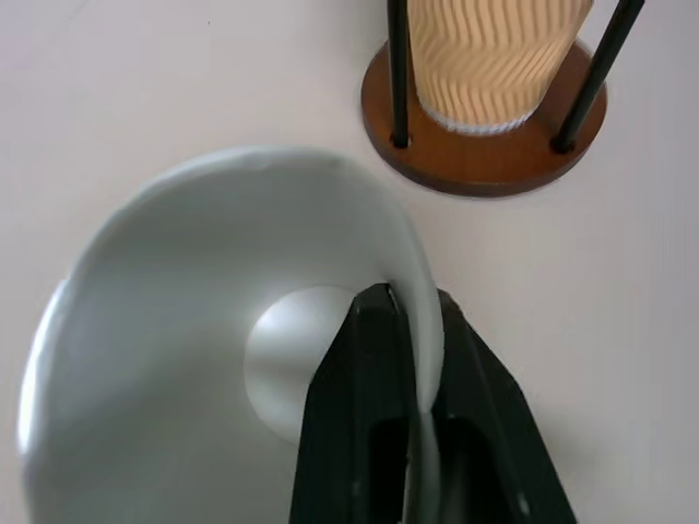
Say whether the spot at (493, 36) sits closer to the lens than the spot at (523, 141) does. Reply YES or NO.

YES

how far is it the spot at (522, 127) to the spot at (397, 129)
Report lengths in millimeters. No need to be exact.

52 mm

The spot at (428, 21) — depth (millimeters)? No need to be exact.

140 mm

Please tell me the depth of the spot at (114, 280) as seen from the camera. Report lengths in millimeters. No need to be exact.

78 mm

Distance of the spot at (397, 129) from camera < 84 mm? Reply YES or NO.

NO

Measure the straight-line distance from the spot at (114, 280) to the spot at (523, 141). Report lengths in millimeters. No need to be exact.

156 mm

